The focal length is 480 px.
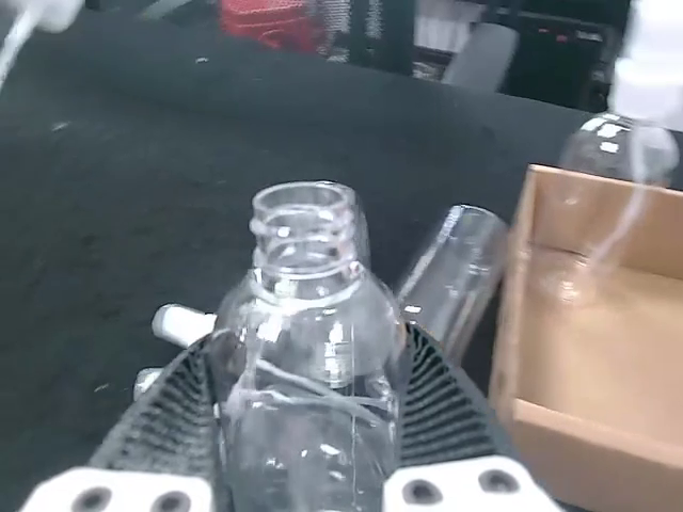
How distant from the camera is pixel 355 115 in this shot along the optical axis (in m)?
0.39

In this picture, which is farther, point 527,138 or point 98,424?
point 527,138

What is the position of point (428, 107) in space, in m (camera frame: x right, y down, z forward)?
(0.075, -0.116, 0.394)

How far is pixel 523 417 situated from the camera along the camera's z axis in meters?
0.16

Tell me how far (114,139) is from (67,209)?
79 mm

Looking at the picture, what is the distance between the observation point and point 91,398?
0.23m

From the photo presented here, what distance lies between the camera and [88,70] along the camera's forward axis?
44.8cm

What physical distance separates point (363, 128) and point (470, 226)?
5.60 inches

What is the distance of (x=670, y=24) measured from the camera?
0.17m

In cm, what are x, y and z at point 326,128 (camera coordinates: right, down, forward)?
(-0.8, -9.5, 37.8)

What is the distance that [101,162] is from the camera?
358mm

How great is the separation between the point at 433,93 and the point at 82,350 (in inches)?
12.65

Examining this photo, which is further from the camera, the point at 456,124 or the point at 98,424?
the point at 456,124

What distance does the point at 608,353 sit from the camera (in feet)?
0.80

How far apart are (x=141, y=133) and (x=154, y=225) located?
0.353ft

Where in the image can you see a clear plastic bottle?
(311, 309)

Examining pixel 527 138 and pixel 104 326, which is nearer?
pixel 104 326

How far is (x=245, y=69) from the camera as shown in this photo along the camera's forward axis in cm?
44.5
